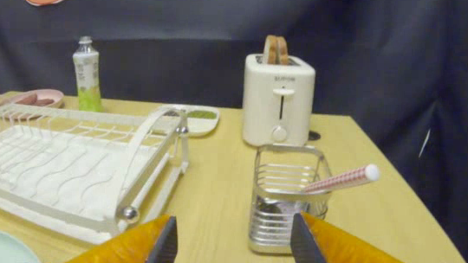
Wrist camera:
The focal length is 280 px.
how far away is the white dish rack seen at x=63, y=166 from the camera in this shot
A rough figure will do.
36 cm.
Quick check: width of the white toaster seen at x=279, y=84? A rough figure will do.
roughly 12 cm
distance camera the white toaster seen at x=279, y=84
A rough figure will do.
Approximately 46 cm.
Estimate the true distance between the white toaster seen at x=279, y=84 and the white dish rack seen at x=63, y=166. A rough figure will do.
roughly 38 cm
